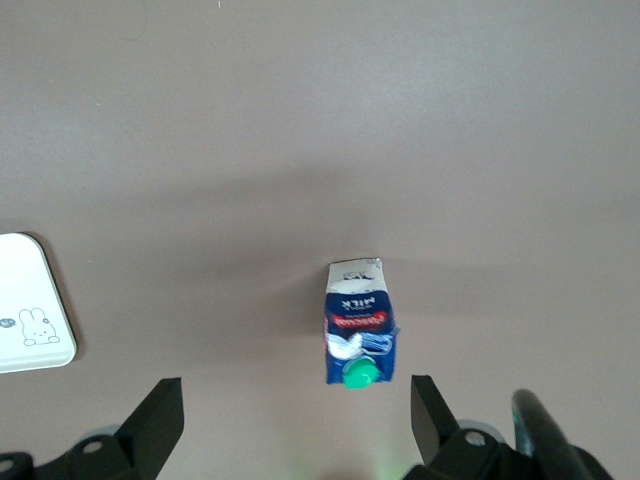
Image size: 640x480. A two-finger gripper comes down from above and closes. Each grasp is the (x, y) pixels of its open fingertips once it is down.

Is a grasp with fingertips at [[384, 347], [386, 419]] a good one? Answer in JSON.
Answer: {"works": false, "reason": "finger_hits_object"}

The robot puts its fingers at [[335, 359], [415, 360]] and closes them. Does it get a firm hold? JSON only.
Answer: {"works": false, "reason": "finger_hits_object"}

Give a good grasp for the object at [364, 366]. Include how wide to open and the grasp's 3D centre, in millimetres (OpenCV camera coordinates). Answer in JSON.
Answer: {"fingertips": [[323, 373], [397, 324]], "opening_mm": 88, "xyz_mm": [35, 102, 364]}

